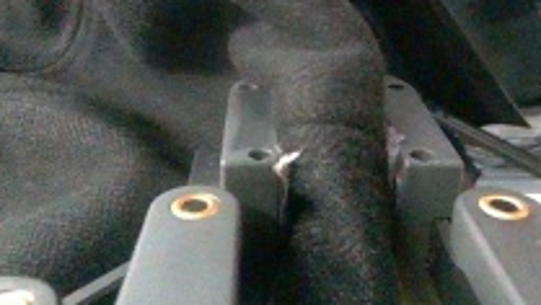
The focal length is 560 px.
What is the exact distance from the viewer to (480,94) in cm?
187.8

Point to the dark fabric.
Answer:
(99, 84)

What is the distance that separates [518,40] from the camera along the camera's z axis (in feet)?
5.880

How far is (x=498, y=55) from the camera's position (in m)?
1.860

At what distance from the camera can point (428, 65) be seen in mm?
1906

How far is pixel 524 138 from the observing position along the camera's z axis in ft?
6.252
